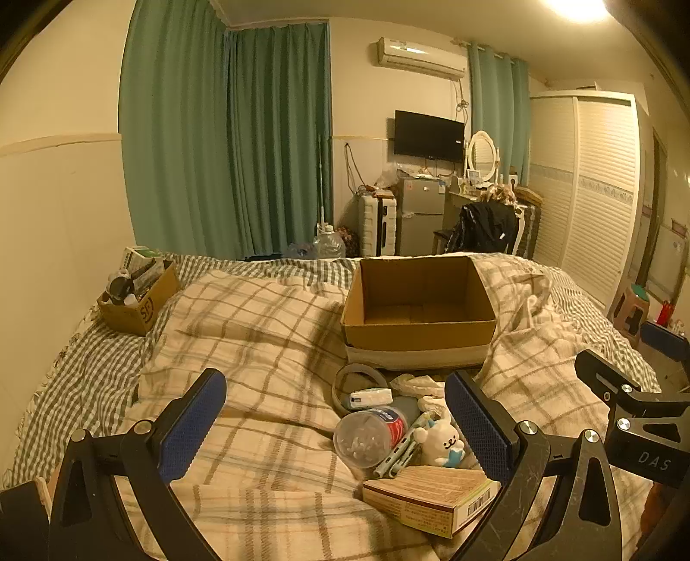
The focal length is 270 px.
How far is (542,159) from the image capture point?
1.91 metres

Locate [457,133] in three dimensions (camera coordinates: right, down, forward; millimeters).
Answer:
(1188, -1556, 2019)

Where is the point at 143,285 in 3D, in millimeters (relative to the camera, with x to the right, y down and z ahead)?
(-452, -23, 511)

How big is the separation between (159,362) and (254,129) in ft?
7.69

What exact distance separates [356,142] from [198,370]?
235.1 centimetres

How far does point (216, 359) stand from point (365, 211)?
1865mm

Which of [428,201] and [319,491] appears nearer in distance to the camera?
[319,491]

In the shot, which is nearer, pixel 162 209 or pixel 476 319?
pixel 476 319

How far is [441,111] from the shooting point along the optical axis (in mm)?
1959

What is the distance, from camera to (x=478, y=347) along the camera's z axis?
331 millimetres

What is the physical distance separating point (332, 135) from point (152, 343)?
7.414 feet

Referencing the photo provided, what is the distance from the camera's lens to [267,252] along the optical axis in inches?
99.82

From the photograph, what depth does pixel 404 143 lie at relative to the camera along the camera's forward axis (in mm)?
2076

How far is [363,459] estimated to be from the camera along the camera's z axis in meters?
0.23

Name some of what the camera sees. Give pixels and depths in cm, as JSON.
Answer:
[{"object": "small white packet", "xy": [370, 397], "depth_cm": 30.3}, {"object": "red label", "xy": [396, 427], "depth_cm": 24.4}, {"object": "empty open cardboard box", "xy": [418, 310], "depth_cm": 51.0}, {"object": "black jacket", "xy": [487, 228], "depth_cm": 136.8}, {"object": "smaller cardboard box", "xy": [138, 301], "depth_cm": 48.6}, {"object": "flat barcoded carton", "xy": [431, 501], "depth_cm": 13.9}]

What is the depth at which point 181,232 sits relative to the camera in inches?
49.34

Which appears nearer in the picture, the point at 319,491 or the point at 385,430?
the point at 319,491

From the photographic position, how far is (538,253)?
7.279 ft
